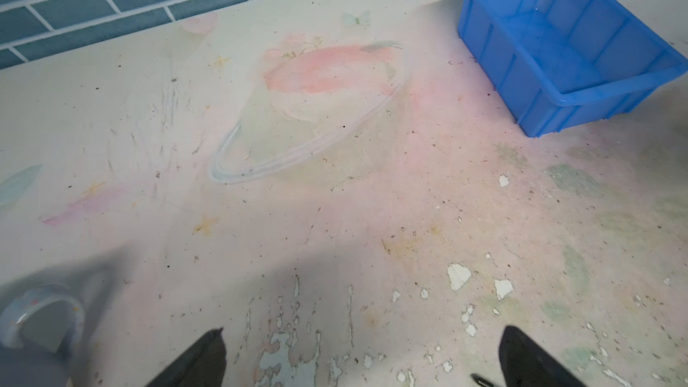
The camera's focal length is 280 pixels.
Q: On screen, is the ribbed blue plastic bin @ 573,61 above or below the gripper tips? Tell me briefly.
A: The ribbed blue plastic bin @ 573,61 appears above the gripper tips in the picture.
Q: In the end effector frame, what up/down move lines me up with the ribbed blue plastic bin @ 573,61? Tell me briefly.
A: Should be 4.8 centimetres up.
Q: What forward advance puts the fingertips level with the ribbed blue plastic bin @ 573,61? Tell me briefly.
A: 28.3 centimetres in the pointing direction.
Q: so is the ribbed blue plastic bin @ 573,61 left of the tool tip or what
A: nope
